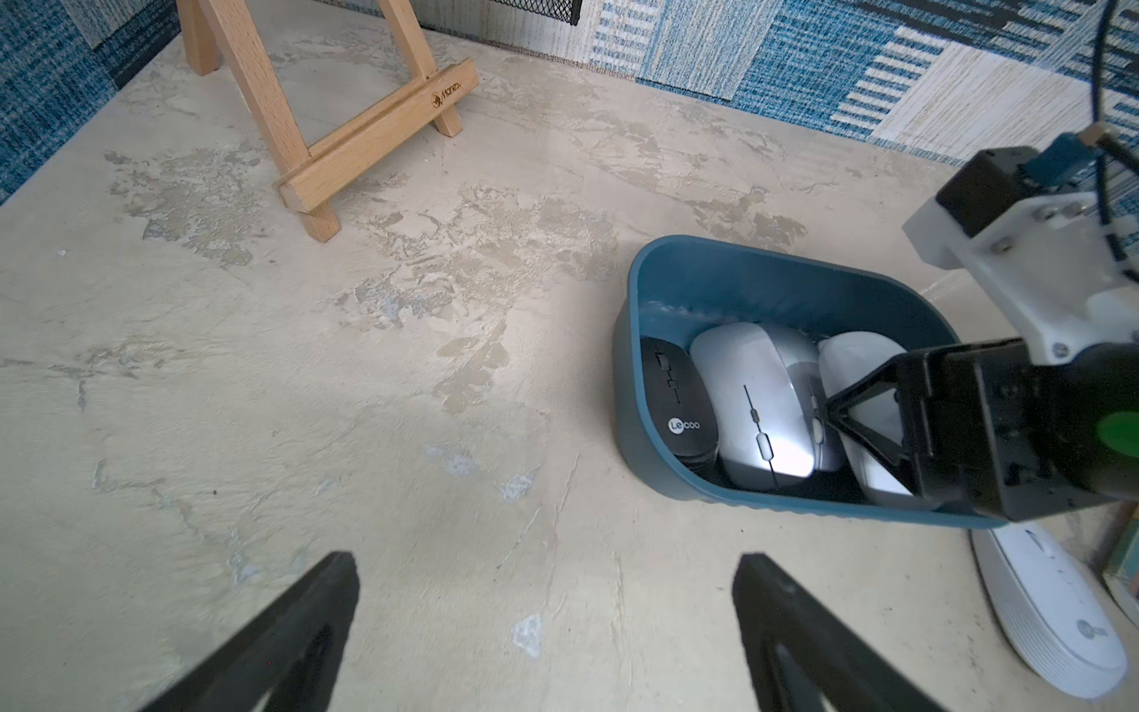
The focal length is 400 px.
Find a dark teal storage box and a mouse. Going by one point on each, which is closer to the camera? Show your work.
Dark teal storage box: pixel (697, 283), depth ≈ 29.6 cm
Mouse: pixel (765, 436), depth ≈ 24.4 cm
Compare the depths: 24.4 < 29.6
Answer: mouse
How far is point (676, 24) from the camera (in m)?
0.45
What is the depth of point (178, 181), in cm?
29.0
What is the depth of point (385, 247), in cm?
29.8
